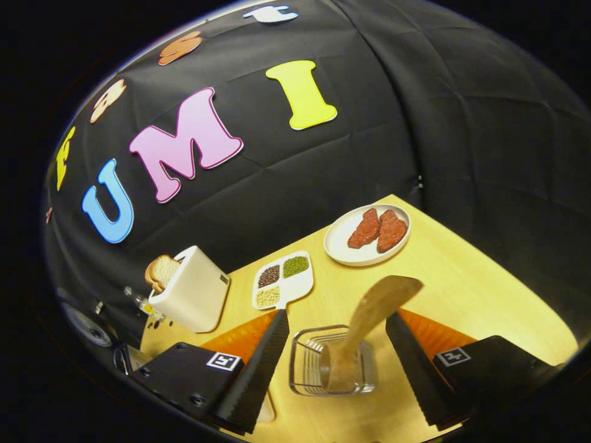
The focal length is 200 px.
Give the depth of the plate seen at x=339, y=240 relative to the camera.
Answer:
around 19 inches
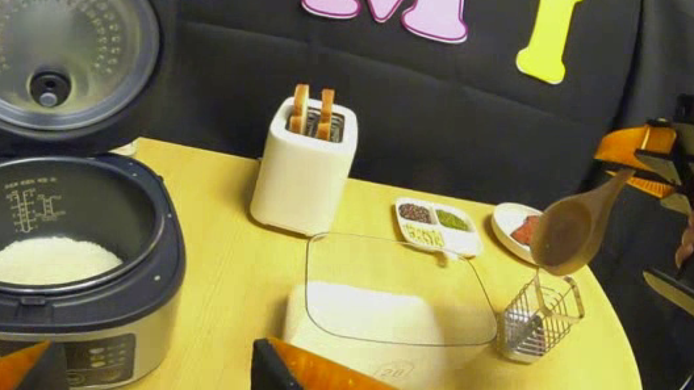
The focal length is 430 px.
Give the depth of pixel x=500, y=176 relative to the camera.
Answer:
around 40 inches
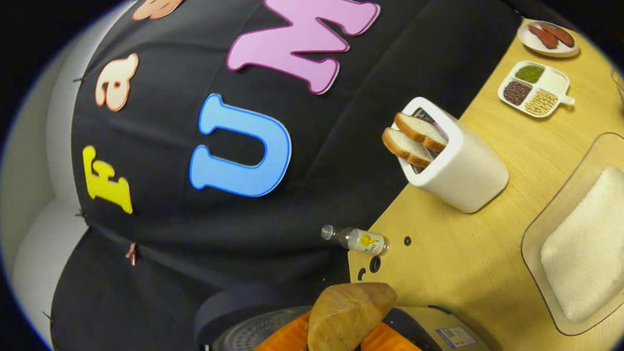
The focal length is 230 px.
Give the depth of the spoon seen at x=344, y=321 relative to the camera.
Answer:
around 3 inches
